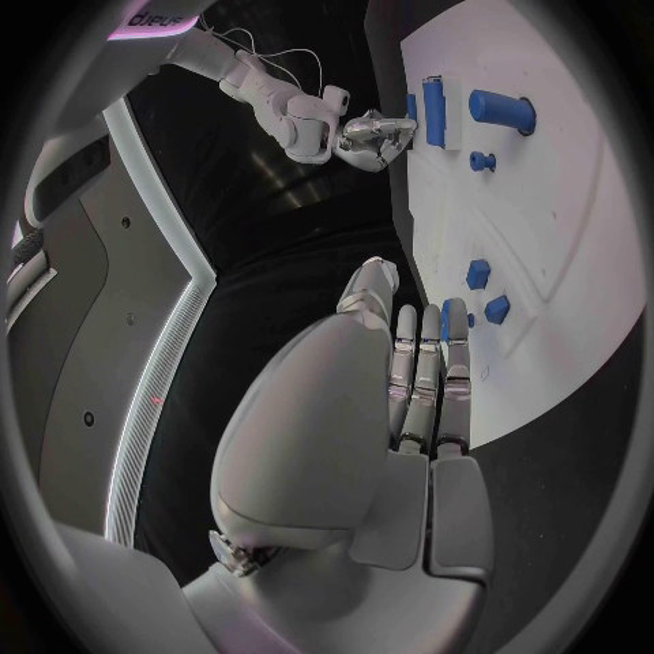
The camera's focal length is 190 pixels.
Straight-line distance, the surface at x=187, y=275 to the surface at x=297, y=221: 105 cm.
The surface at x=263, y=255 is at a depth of 142 cm.
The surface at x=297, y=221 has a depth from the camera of 117 cm.
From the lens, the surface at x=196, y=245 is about 133 cm away.
